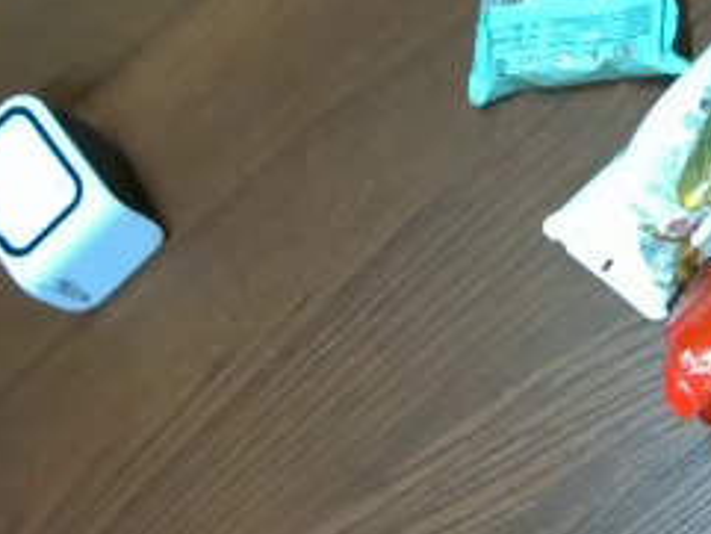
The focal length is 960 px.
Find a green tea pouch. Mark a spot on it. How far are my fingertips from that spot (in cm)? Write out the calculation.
Where the fingertips would meet: pixel (390, 492), depth ≈ 9.5 cm
Green tea pouch: pixel (582, 16), depth ≈ 53.4 cm
Ahead = object depth - fingertip depth = 53.4 - 9.5 = 43.9 cm
Right of the fingertips ≈ 10.6 cm
Down from the fingertips ≈ -10.4 cm
Total distance = √(ahead² + right² + down²) = √(43.9² + 10.6² + (-10.4)²) = 46.3 cm
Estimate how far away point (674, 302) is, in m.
0.450
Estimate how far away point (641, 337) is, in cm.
48.3
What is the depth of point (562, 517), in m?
0.472
